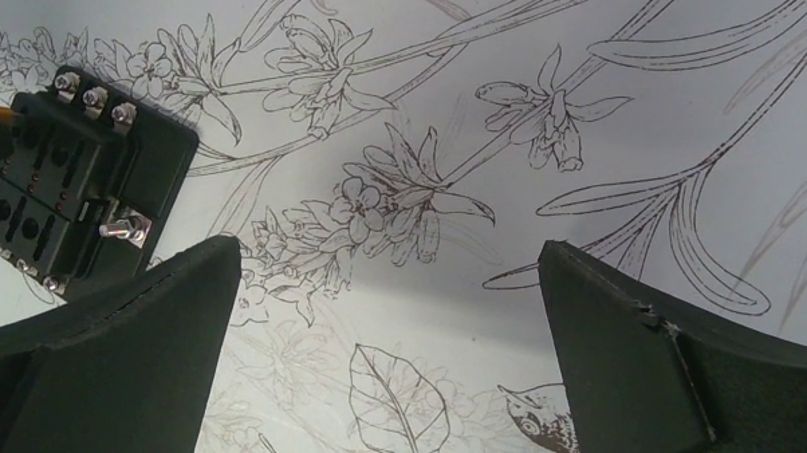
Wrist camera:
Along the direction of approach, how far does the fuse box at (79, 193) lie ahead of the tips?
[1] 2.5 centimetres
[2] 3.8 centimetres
[2] 3.8 centimetres
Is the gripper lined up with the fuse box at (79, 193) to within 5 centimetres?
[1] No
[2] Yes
[1] No
